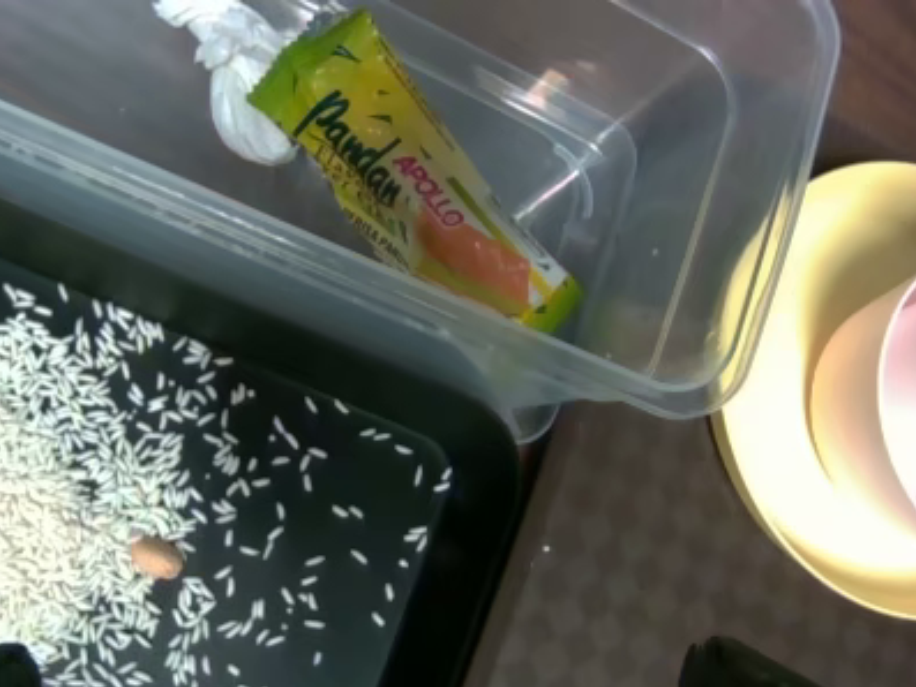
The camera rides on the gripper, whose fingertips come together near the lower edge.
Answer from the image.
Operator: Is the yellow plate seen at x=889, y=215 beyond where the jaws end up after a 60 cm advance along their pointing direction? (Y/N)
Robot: N
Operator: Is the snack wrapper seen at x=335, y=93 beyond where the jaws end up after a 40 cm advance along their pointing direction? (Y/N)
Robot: N
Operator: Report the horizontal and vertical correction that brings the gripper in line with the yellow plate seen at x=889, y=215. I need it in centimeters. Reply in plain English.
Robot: Needs 23.2 cm right and 0.8 cm up to point at the yellow plate seen at x=889, y=215.
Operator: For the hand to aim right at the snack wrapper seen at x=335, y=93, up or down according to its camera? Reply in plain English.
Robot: Go up.
